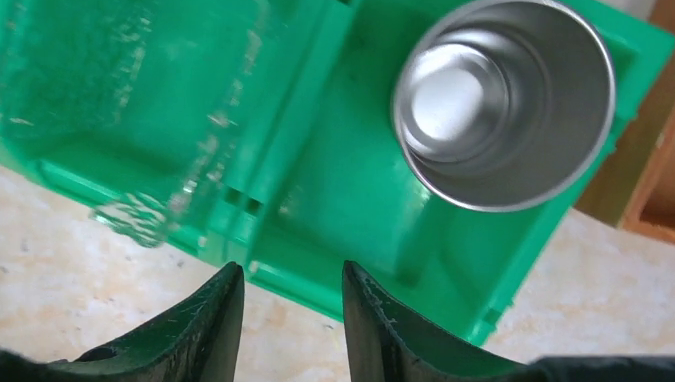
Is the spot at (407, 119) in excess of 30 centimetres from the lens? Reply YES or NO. NO
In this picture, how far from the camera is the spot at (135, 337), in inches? 3.1 inches
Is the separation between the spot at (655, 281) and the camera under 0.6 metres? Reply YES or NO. YES
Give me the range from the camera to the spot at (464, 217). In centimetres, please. 22.8 centimetres
